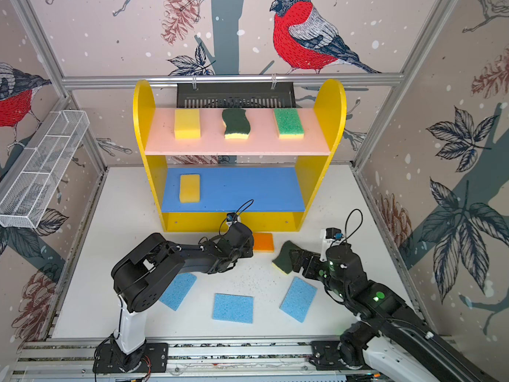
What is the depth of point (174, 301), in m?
0.835
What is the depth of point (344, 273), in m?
0.588
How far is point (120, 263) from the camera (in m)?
0.522
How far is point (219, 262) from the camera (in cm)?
68.6
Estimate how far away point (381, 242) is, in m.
0.990
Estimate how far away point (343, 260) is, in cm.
58.0
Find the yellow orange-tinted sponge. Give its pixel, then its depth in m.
(189, 184), 0.946 m
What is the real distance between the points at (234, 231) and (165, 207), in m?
0.283
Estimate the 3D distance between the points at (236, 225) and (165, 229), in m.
0.352
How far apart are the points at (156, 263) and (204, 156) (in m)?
0.762
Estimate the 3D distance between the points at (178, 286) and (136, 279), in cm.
39.6
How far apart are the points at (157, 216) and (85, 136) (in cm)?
49.6
